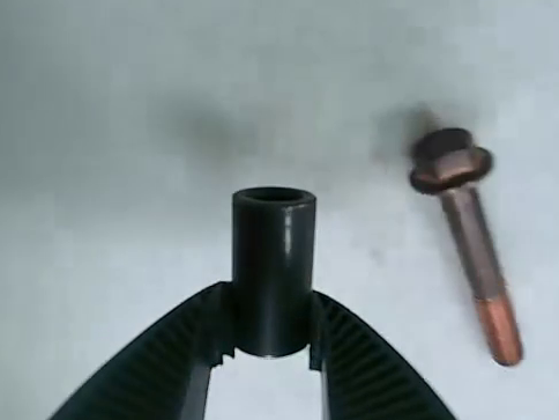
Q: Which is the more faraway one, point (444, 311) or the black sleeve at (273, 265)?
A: It would be point (444, 311).
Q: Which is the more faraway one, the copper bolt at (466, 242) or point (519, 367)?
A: It would be point (519, 367).
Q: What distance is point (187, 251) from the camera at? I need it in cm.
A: The camera is 15.5cm from point (187, 251).
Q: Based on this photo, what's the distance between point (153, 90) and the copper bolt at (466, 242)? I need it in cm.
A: That's roughly 9.5cm.
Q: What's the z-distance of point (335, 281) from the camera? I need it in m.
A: Point (335, 281) sits about 0.157m away.
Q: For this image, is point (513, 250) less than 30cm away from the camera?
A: Yes.
